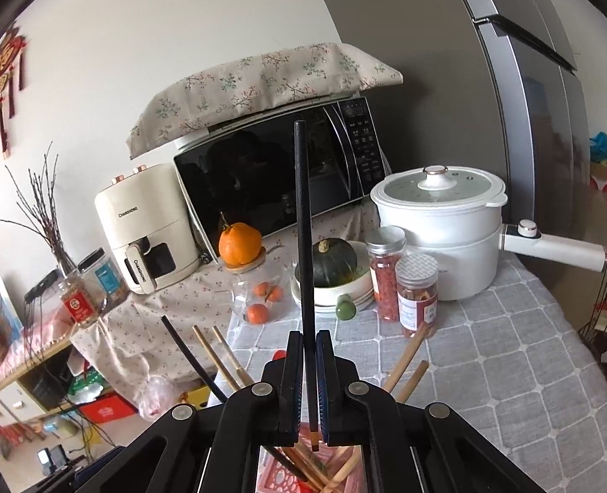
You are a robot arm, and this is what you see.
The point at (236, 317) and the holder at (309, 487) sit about 41.3cm from each other.
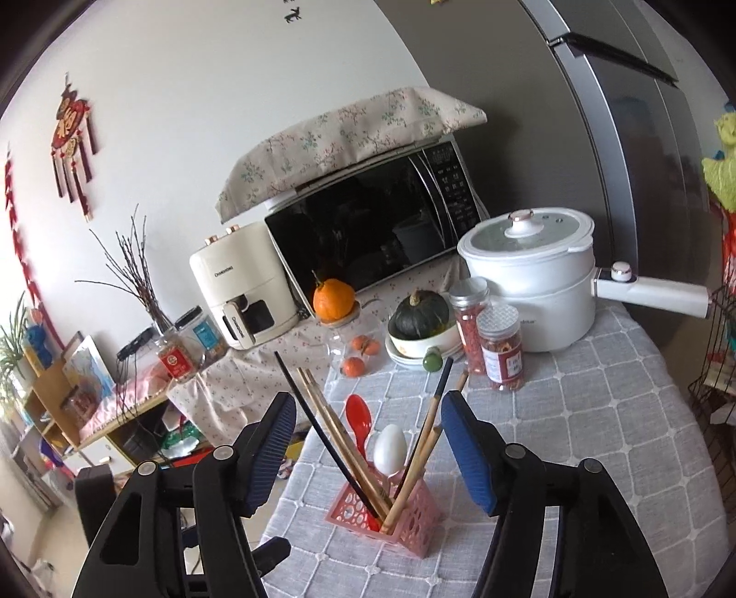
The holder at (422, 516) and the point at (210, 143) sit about 103.5cm from each other.
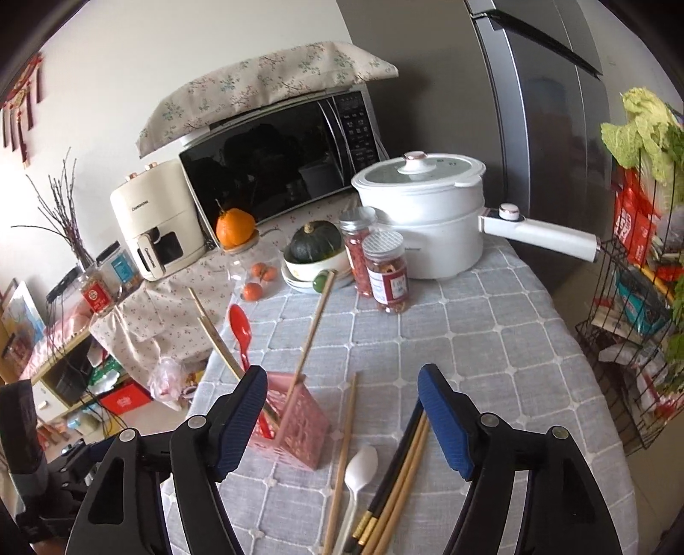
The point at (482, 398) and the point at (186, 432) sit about 29.3cm from each other.
